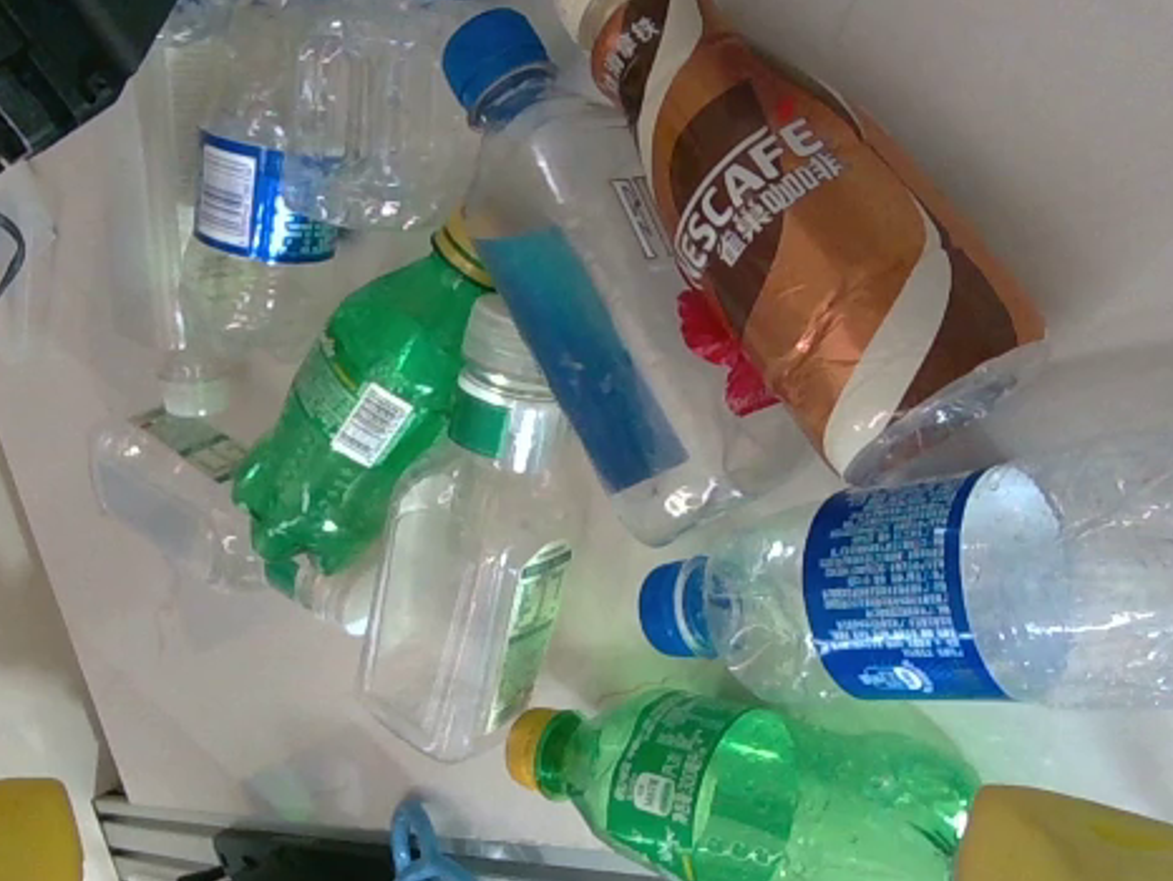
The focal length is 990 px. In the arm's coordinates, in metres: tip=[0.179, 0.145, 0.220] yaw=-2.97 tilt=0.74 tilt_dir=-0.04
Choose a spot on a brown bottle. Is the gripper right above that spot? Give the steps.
Brown bottle: pixel (814, 252)
Where the gripper would land: (1081, 418)
Error right in the picture ≈ -0.046 m
Error up in the picture ≈ 0.039 m
Picture right, in the arm's axes = (cos(yaw), sin(yaw)) = (cos(-2.97), sin(-2.97)) = (-0.985, -0.171)
Picture up, in the arm's axes = (-sin(yaw), cos(yaw)) = (0.171, -0.985)
Move = error right * picture right + error up * picture up = -0.046 * (-0.985, -0.171) + 0.039 * (0.171, -0.985) = (0.052, -0.031) m
Goal = tip + move = (0.179, 0.145) + (0.052, -0.031) = (0.231, 0.114) m
Distance to move = sqrt(0.052^2 + (-0.031)^2) = 0.061 m
Lined up (within 0.02 m)? 0.061 >= 0.02, so no
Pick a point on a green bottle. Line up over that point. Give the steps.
Green bottle: pixel (776, 819)
Where the gripper would land: (1081, 418)
Error right in the picture ≈ -0.046 m
Error up in the picture ≈ -0.116 m
Picture right, in the arm's axes = (cos(yaw), sin(yaw)) = (cos(-2.97), sin(-2.97)) = (-0.985, -0.171)
Picture up, in the arm's axes = (-sin(yaw), cos(yaw)) = (0.171, -0.985)
Move = error right * picture right + error up * picture up = -0.046 * (-0.985, -0.171) + (-0.116) * (0.171, -0.985) = (0.025, 0.122) m
Goal = tip + move = (0.179, 0.145) + (0.025, 0.122) = (0.204, 0.267) m
Distance to move = sqrt(0.025^2 + 0.122^2) = 0.125 m
Lined up already (within 0.02 m)? 0.125 >= 0.02, so no
